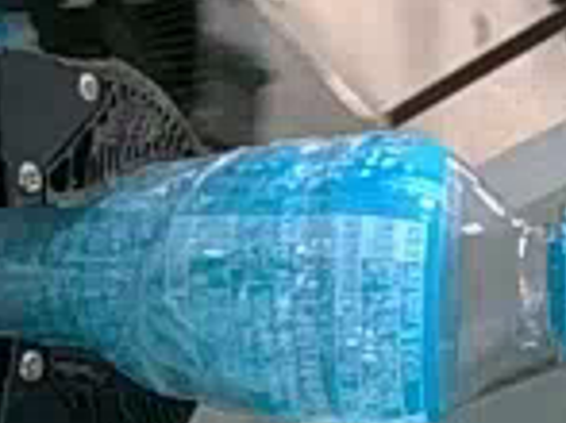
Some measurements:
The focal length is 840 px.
Q1. Please report the distance between the lens and point 32,390.
A1. Roughly 0.148 meters from the viewpoint.

Q2. Camera-to-point 121,248 range?
A2. I'd estimate 0.150 meters.

Q3. How long would a straight line from point 25,74 to point 5,236 be?
A3. I get 0.031 meters.

Q4. Work out how far point 98,367 is from the camera's viewpoint.
A4. Roughly 0.158 meters.

Q5. distance from camera to point 63,155?
A5. I'd say 0.157 meters.

Q6. Is the camera more than 0.09 meters away from point 25,74? Answer yes or no.
A6. Yes

Q7. Next, the distance between point 32,390 and point 98,367.
A7. roughly 0.013 meters

Q8. I want to know how far point 71,405 is from the camera.
A8. Roughly 0.153 meters.

